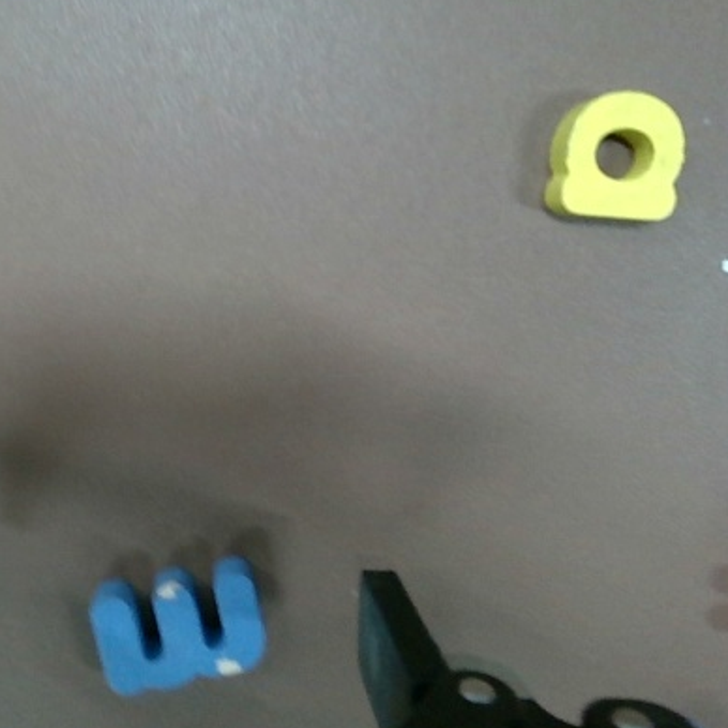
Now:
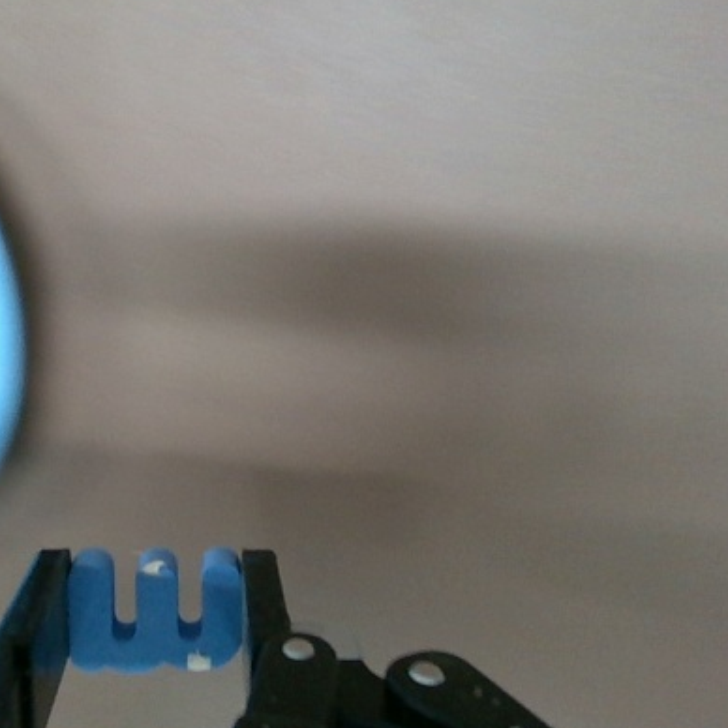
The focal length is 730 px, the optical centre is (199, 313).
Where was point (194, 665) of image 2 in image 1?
moved
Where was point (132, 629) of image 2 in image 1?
moved
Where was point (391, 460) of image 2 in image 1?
out of view
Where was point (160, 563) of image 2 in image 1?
moved
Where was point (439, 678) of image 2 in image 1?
on the gripper
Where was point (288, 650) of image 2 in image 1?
on the gripper
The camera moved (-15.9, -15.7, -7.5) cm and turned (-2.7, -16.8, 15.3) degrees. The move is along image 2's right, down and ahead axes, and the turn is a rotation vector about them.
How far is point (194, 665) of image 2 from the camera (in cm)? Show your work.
Same point in image 1: it moved, so can't triangulate
Depth ≈ 15.4 cm
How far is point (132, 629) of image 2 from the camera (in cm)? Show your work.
Same point in image 1: it moved, so can't triangulate
Depth ≈ 15.7 cm
